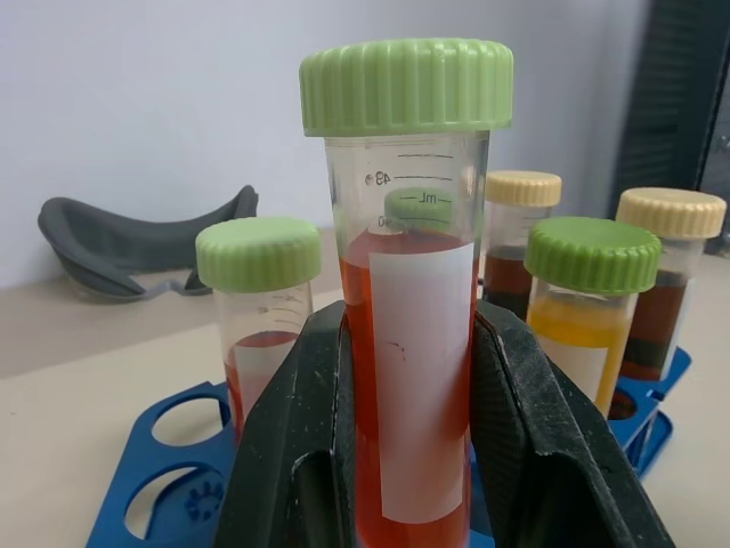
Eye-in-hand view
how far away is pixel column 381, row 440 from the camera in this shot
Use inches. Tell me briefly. The camera is 3.4 inches from pixel column 381, row 440.
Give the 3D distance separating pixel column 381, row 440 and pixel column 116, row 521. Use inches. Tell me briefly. Roughly 4.0 inches in a straight line.
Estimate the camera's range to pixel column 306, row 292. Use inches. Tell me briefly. 5.6 inches, roughly.
